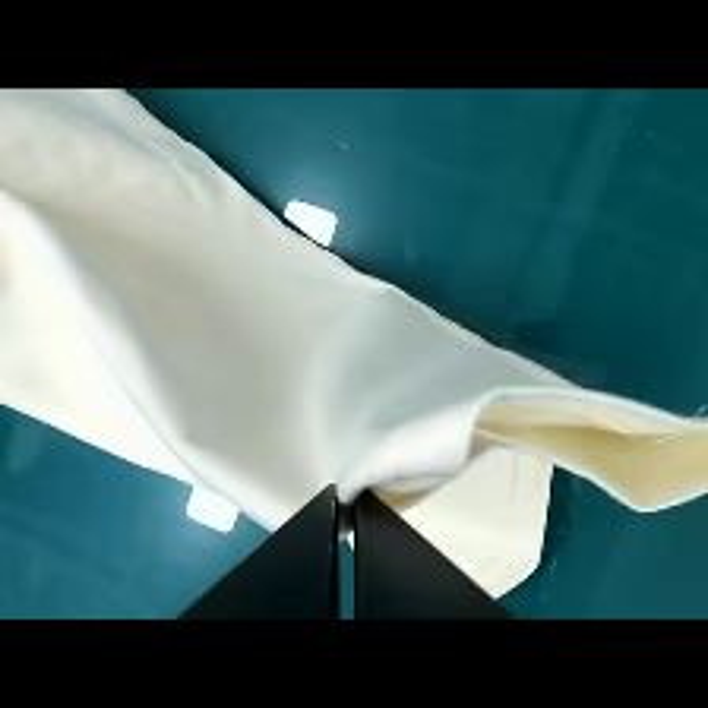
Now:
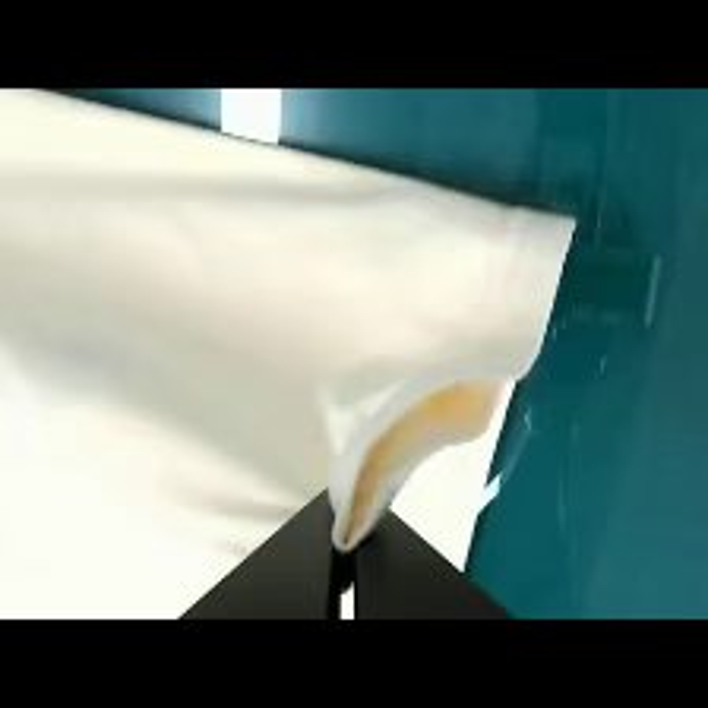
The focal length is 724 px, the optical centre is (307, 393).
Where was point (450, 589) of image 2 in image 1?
on the gripper
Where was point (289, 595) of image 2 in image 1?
on the gripper
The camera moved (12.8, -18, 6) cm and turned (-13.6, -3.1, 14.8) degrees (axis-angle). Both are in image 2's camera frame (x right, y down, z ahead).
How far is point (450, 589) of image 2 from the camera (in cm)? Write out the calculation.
In image 1: it moves with the camera, so can't triangulate
Depth ≈ 11.5 cm
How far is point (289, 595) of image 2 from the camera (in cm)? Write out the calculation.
In image 1: it moves with the camera, so can't triangulate
Depth ≈ 11.2 cm
